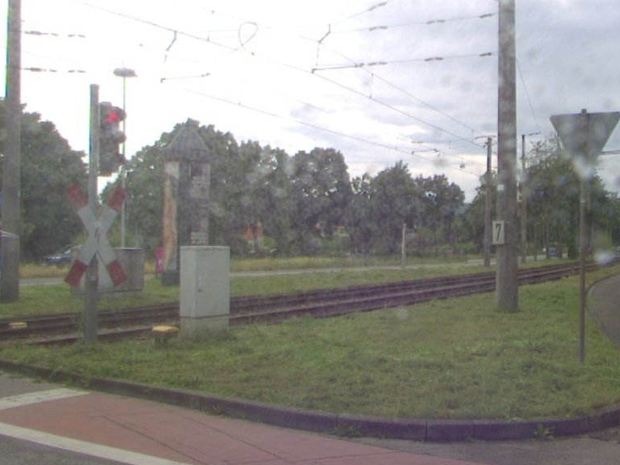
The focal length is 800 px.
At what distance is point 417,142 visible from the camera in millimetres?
32495

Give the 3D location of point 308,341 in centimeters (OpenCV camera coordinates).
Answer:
(1, 150, 1147)

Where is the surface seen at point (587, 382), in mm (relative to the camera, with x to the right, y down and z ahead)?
(2981, 1552, 8327)

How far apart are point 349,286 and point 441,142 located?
690 centimetres

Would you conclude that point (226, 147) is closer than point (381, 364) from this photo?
No

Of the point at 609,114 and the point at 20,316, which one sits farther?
the point at 20,316

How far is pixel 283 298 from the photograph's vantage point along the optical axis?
25266 millimetres

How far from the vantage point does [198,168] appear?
26.3 m

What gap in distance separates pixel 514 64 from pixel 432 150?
14.4 metres

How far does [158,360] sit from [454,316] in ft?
26.2

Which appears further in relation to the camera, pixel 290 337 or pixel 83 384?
pixel 290 337

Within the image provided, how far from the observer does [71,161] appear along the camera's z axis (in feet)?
203

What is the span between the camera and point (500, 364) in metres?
9.05

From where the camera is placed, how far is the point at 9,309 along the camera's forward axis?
18.5 m

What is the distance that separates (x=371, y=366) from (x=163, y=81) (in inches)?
469

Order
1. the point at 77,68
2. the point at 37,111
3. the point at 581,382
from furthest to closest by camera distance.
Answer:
the point at 37,111 → the point at 77,68 → the point at 581,382

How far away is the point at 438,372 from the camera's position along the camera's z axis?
8761mm

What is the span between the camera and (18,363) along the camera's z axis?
9735 mm

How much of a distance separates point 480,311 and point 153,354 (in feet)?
33.2

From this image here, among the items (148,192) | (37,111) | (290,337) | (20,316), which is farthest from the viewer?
(148,192)

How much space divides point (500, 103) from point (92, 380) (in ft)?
39.3

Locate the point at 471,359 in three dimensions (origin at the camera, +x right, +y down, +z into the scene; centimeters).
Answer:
(194, 146, 938)

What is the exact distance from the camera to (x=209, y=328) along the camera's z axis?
11790mm
